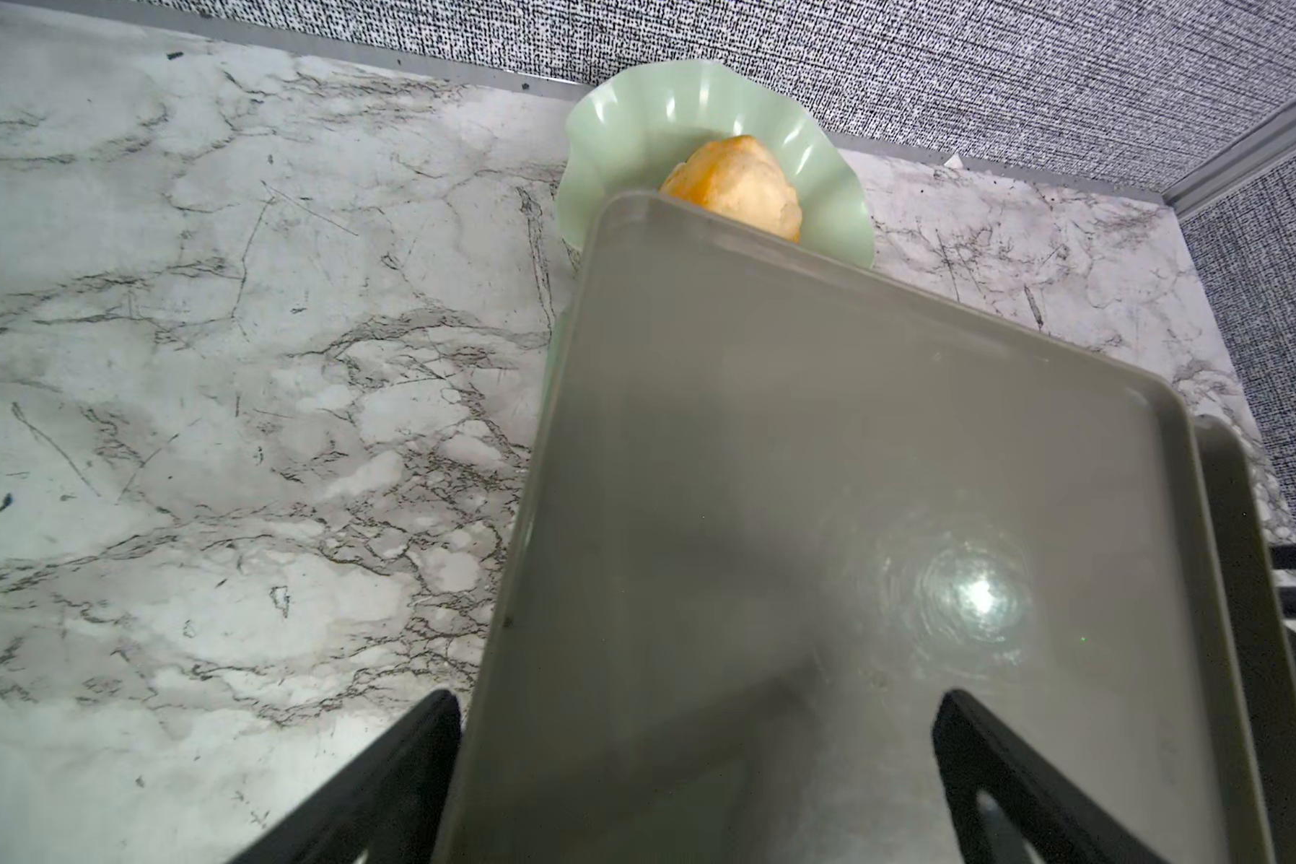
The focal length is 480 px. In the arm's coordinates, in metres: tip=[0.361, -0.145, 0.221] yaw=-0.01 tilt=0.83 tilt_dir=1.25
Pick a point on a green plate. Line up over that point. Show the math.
Green plate: at (663, 107)
Going straight down, the gripper lands at: (667, 696)
Offset right in the image: about 0.034 m
Offset up in the image: about 0.331 m
Image right, in the arm's axes = (cos(yaw), sin(yaw)) = (cos(-0.01), sin(-0.01)) = (1.000, -0.010)
Image up, in the arm's axes = (-sin(yaw), cos(yaw)) = (0.010, 1.000)
Move = offset right * image right + offset up * image up = 0.034 * (1.000, -0.010) + 0.331 * (0.010, 1.000) = (0.037, 0.331) m
Target = tip + move = (0.361, -0.145) + (0.037, 0.331) = (0.398, 0.186) m
Length of the move = sqrt(0.037^2 + 0.331^2) = 0.333 m
Lined up already (within 0.02 m)? 0.333 >= 0.02, so no
